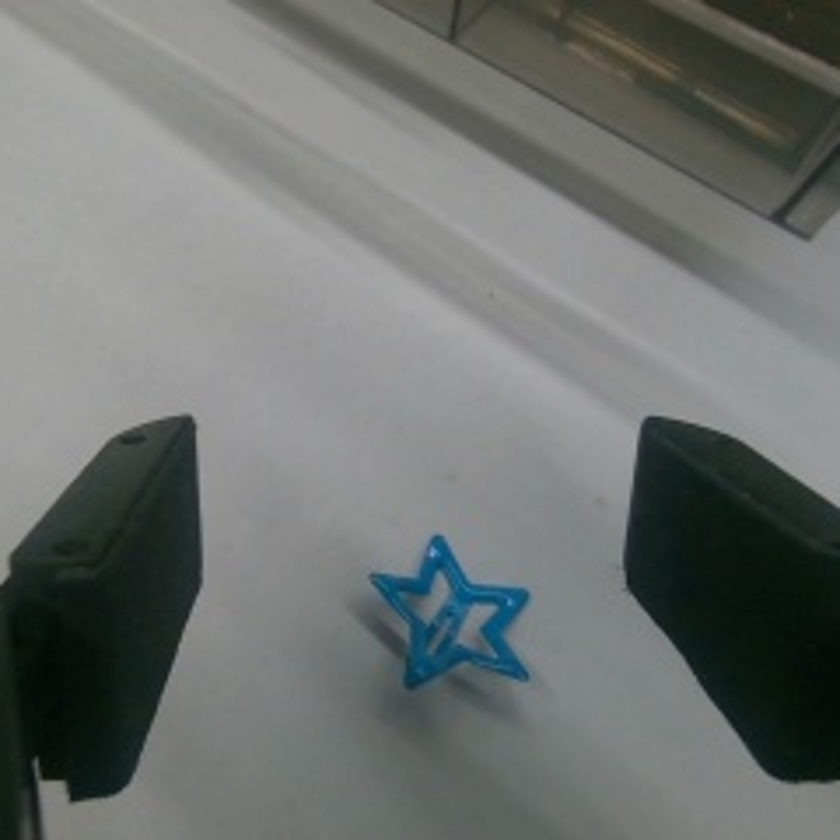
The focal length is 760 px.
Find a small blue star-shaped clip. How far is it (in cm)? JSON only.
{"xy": [449, 614], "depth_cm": 13.8}
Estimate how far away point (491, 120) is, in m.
0.192
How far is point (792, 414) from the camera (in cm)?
16.0
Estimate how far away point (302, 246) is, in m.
0.173
